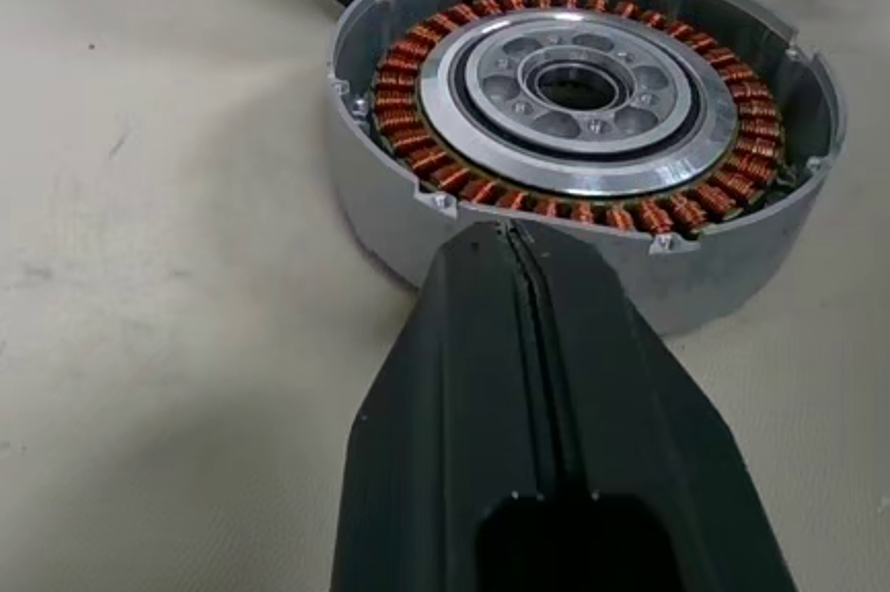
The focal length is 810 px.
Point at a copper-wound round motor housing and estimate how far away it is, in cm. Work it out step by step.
Position in the image: (623, 103)
Endpoints: (330, 83), (824, 180)
Size in pixels = √((824 − 330)² + (180 − 83)²) = 503 px
True size ≈ 8.6 cm
Distance = focal length × true size / size in pixels = 810 × 8.6 / 503 = 13.8 cm
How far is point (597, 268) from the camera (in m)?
0.081
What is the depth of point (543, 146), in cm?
14.2
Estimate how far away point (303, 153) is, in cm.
17.4
